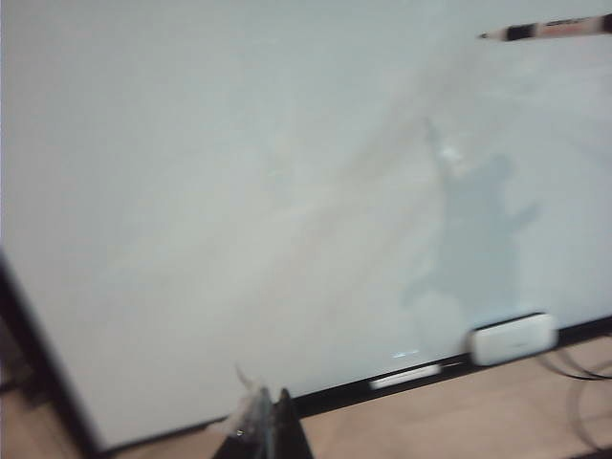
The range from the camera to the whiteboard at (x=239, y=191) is 0.583 m.
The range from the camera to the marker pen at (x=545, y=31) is 0.373 m.
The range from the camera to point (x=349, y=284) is 0.655 m.
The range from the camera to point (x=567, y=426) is 1.314 m.
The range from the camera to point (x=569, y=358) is 1.546 m.
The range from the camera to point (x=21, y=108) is 0.517 m.
